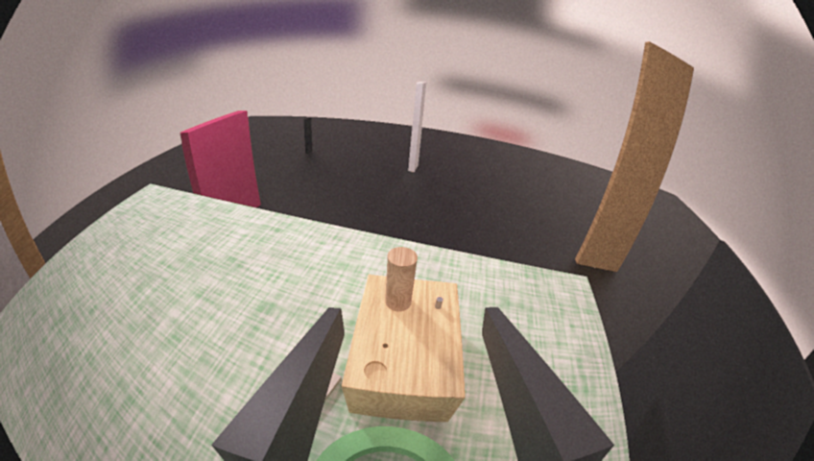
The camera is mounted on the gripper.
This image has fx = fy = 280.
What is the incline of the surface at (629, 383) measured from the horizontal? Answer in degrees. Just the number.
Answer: 90
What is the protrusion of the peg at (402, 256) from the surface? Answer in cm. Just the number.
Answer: 5.1
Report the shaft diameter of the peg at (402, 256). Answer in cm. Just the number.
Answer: 2.2
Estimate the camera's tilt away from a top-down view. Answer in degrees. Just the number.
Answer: 56
